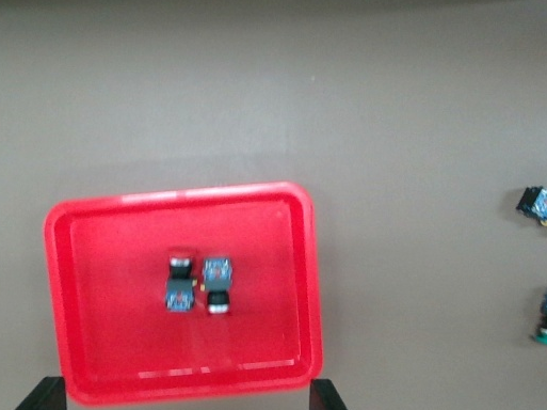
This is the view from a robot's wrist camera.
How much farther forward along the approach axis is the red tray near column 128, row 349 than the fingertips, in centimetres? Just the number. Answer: 38.0
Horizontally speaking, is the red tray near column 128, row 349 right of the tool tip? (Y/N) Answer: N.
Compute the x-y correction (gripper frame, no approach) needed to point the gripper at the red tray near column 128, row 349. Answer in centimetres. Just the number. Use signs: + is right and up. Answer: (-10.7, -13.1)
